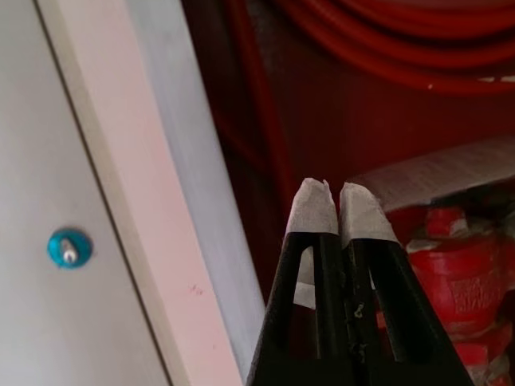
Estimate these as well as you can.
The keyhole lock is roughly 50 millimetres across.
